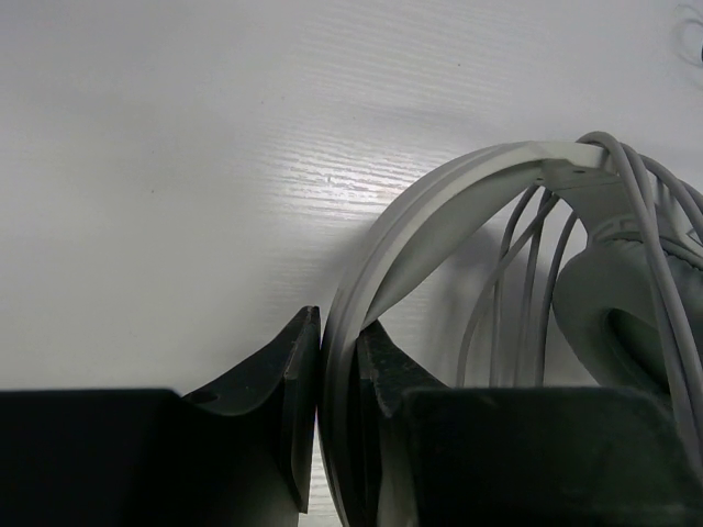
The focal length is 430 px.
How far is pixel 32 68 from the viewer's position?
0.615 feet

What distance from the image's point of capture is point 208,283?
0.660 feet

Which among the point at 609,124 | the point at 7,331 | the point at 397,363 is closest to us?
the point at 397,363

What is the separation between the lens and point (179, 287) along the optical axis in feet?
0.650

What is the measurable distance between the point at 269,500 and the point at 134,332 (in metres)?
0.151

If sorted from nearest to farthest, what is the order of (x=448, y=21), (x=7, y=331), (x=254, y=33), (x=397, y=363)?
1. (x=397, y=363)
2. (x=7, y=331)
3. (x=254, y=33)
4. (x=448, y=21)

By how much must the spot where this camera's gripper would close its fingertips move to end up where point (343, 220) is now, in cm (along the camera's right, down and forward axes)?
(0.0, -4.1, 6.9)

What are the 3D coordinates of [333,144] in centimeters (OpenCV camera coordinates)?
(-1.1, -6.4, 21.9)

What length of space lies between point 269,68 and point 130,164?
0.081 m

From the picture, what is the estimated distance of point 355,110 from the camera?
22.2cm

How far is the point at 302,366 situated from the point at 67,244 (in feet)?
0.490

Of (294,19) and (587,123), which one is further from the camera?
(587,123)

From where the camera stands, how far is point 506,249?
0.223 meters

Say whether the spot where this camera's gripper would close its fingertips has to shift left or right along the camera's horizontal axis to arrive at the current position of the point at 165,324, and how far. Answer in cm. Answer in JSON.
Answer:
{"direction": "left", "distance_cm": 8.1}

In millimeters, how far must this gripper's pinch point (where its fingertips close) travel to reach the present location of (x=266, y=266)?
71

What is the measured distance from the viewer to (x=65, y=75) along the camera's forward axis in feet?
0.624

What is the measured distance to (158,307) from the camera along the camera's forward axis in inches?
7.70

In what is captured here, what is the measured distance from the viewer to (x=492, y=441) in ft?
0.100

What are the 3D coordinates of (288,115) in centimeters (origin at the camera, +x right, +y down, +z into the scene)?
(-3.3, -7.7, 21.4)

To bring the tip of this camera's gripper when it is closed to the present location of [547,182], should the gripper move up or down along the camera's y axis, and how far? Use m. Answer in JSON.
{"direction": "up", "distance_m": 0.047}

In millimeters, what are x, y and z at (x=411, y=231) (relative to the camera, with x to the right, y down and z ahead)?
(16, -11, 123)

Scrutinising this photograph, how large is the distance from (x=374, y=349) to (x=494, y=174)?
72mm

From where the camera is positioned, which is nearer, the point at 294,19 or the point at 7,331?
the point at 7,331

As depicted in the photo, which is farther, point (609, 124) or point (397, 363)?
point (609, 124)

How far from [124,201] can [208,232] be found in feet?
0.127

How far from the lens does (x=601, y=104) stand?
0.260 meters

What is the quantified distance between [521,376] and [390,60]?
18.2 centimetres
